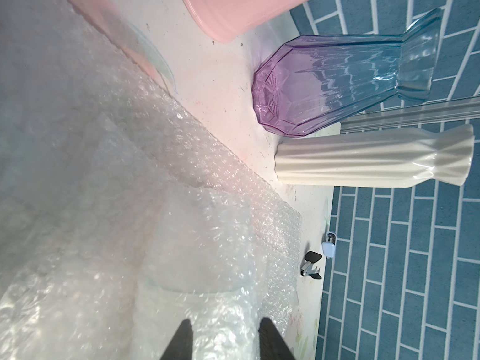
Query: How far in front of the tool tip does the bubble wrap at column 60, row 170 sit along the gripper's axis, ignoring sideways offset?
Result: 3.7cm
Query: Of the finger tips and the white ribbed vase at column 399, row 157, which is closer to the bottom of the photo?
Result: the finger tips
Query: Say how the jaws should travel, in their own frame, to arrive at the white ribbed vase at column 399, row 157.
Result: right 17.0cm; up 2.9cm; forward 14.1cm
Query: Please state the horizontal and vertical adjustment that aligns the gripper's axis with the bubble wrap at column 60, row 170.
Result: left 8.2cm; up 5.3cm
